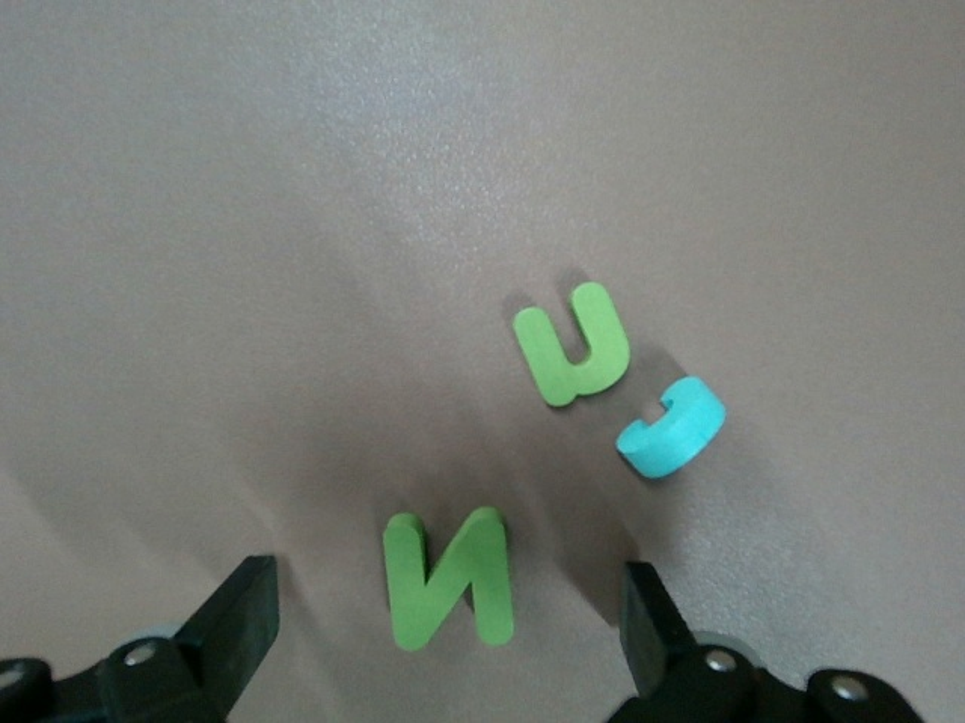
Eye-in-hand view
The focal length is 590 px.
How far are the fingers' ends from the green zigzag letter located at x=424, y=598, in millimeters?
roughly 25 millimeters
